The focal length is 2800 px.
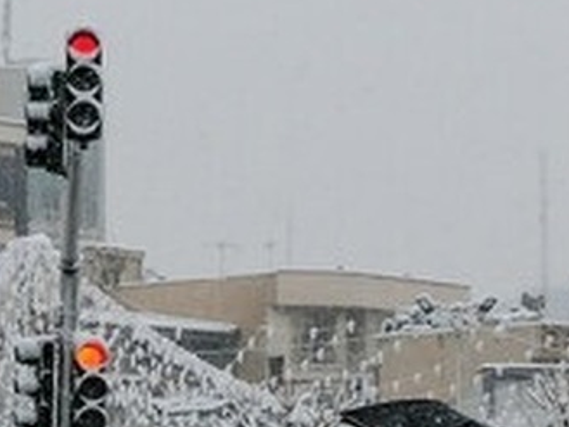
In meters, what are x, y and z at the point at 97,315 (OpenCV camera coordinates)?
(-3.14, 1.72, 47.15)

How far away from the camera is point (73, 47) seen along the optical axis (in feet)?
73.7

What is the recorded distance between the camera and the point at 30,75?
2233 centimetres

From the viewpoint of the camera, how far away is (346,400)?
53.5 m

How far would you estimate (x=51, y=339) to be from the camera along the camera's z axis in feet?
74.2

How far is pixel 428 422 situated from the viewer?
30.9 ft

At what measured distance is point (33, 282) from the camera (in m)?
45.3

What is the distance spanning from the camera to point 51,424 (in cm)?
2244

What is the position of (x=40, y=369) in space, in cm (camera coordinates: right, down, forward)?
(-196, 125, 2252)

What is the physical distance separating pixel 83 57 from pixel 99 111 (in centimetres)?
47

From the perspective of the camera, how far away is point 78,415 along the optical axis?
2234cm

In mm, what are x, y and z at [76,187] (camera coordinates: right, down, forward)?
(-1746, -218, 23576)

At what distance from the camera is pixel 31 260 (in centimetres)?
4488
